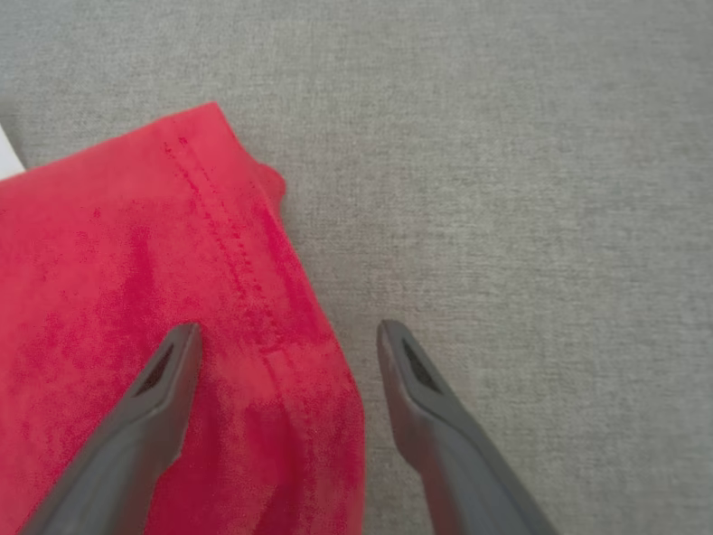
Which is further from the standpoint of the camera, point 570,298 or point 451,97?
point 451,97

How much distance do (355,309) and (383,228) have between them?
0.089 feet

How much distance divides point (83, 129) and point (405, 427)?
0.153 meters

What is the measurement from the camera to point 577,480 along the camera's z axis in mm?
112

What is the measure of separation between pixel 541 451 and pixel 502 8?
6.10 inches

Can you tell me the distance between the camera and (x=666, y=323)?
0.129 meters

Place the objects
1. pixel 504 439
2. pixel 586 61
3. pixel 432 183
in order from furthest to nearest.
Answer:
1. pixel 586 61
2. pixel 432 183
3. pixel 504 439

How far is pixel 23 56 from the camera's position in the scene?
0.176 m

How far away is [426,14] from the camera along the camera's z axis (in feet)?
0.584

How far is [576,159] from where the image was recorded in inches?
5.86

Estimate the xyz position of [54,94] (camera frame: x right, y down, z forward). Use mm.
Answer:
(-115, -67, 165)

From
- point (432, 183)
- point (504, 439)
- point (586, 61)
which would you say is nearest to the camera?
point (504, 439)

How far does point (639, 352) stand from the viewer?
12.5cm

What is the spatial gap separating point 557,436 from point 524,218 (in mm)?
63

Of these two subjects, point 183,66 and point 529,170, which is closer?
point 529,170

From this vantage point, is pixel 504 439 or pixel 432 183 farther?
pixel 432 183

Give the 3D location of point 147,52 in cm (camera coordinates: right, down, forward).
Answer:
(-8.1, -8.3, 17.4)

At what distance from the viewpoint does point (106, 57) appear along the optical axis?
0.569ft

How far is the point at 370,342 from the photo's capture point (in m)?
0.125

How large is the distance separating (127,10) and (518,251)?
0.182m

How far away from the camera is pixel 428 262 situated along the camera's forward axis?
0.134 metres

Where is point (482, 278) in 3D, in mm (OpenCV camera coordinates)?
(36, 4, 132)

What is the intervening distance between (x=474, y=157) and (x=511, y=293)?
46 millimetres
